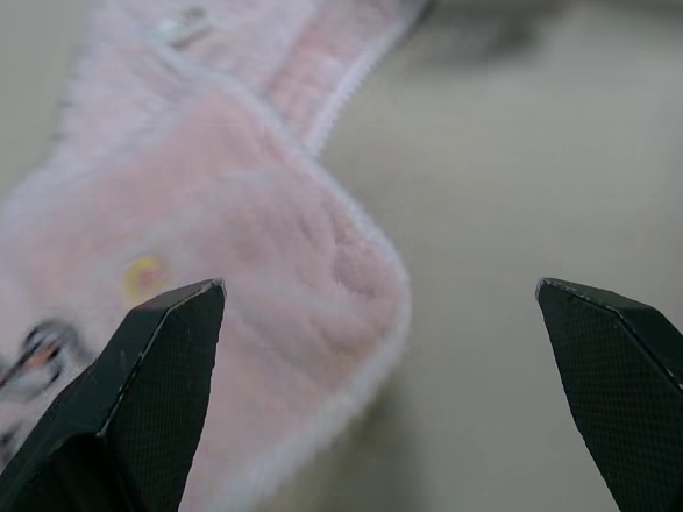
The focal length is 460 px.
Not the pixel distance, the real one: how far is the point at (142, 105) from the point at (398, 185)?
=> It comes to 5.2 inches.
Let me know the depth of the point at (410, 301).
=> The depth is 5.8 inches.
Please verify whether the lens is less than 4.1 inches from the point at (142, 105). Yes or no?
=> No
What depth would a depth sensor at the camera report for the point at (398, 185)?
=> Looks like 7.1 inches.
From the point at (268, 65), how far is the point at (562, 45)?
=> I'd say 6.1 inches.
What is the distance between the camera and the point at (562, 45)?
=> Close to 9.4 inches.
Assess if the point at (192, 211) is at a larger distance from the camera than the point at (68, 93). Yes or no?
=> No
